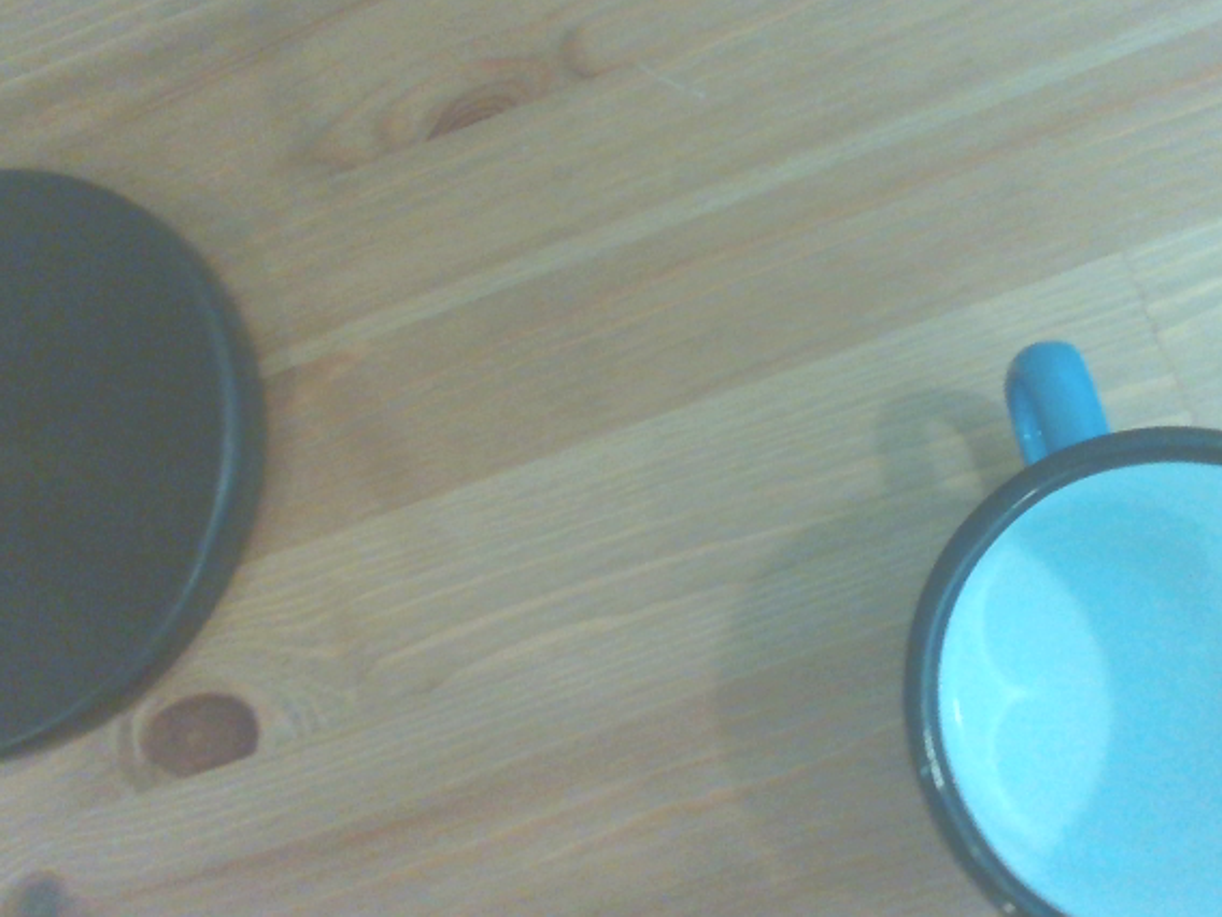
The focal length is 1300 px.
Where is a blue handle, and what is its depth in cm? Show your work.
Location: (1048, 390)
Edges: (1009, 412), (1092, 382)
Apparent size = √((1092 - 1009)² + (412 - 382)²) = 88 px
True size ≈ 1.9 cm
Distance = focal length · true size / apparent size = 1300 · 1.9 / 88 = 28.1 cm
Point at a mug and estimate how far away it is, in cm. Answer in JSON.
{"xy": [1141, 679], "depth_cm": 28.5}
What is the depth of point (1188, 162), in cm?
31.9
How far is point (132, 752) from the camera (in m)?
0.333
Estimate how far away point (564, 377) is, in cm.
33.4
